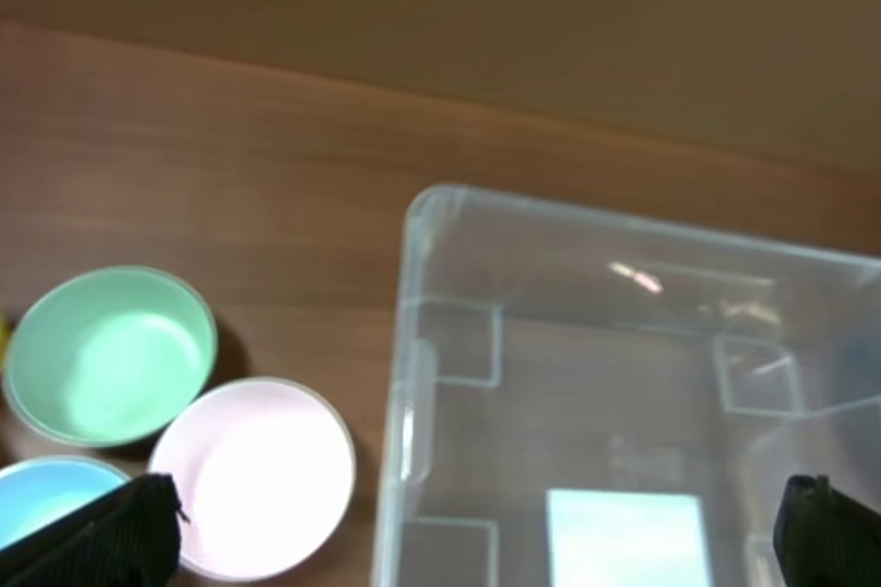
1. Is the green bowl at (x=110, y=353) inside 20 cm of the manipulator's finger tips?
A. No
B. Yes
A
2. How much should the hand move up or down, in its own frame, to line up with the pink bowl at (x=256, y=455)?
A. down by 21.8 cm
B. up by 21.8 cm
A
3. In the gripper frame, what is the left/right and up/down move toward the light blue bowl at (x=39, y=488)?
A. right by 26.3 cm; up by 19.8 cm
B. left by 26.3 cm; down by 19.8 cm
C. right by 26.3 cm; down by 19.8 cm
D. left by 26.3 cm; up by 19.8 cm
B
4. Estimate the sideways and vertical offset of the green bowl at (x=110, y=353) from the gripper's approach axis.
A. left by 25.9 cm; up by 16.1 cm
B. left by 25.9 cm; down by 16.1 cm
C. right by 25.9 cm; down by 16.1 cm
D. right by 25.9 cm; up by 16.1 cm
B
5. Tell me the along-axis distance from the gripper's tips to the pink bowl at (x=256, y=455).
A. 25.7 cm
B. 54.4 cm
A
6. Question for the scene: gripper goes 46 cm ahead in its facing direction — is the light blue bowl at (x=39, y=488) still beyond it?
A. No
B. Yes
A
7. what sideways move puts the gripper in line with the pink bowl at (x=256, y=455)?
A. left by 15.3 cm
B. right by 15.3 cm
A
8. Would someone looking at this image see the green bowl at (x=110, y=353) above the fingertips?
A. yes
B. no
A
